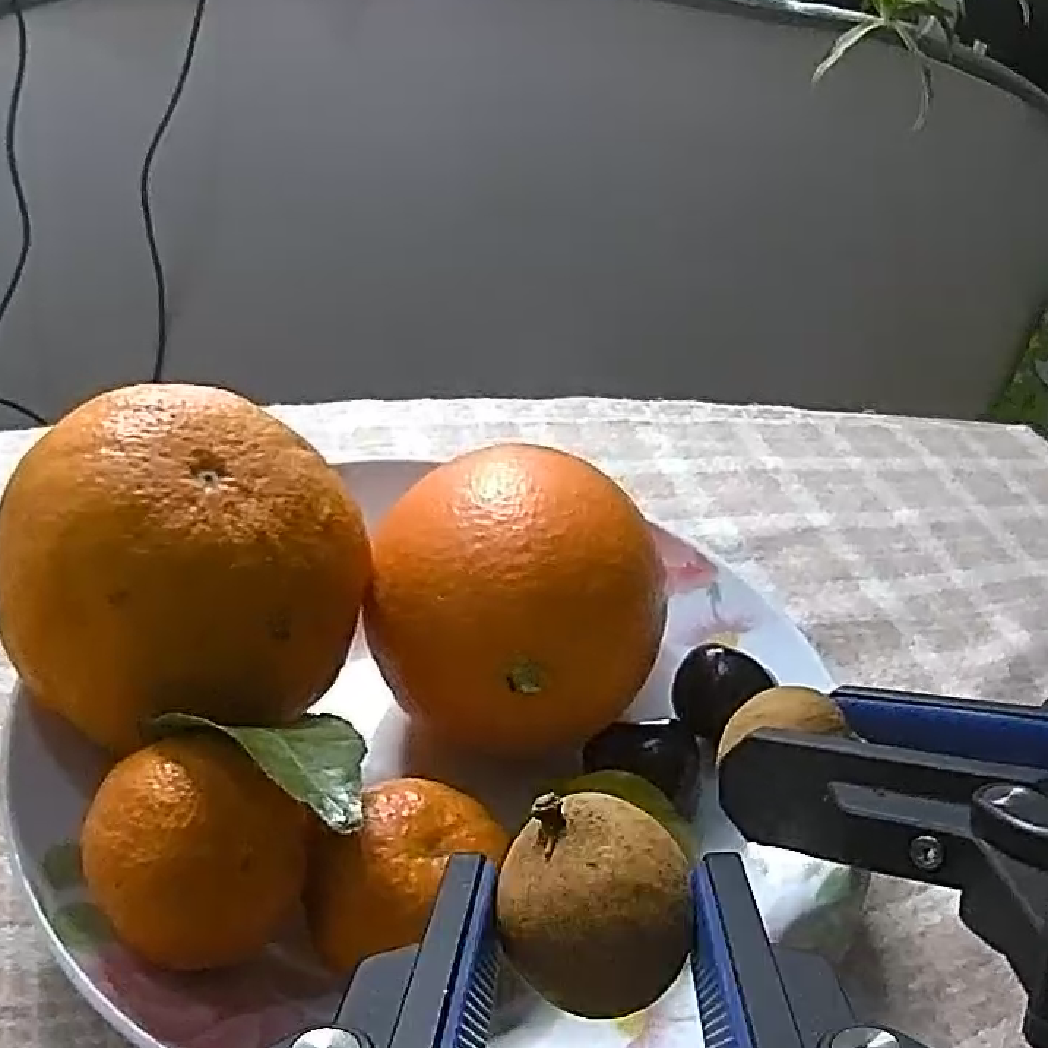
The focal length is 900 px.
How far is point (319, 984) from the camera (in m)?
0.140
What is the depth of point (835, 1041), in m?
0.079
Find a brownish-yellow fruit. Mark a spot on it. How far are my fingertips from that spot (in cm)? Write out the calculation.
Where the fingertips would meet: pixel (593, 883), depth ~ 13.1 cm
Brownish-yellow fruit: pixel (592, 880), depth ~ 10.9 cm
Ahead = object depth - fingertip depth = 10.9 - 13.1 = -2.2 cm
Right of the fingertips ~ 0.0 cm
Down from the fingertips ~ -0.6 cm
Straight-line distance = sqrt(ahead**2 + right**2 + down**2) = sqrt((-2.2)**2 + 0.0**2 + (-0.6)**2) = 2.3 cm
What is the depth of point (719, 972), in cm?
9.4
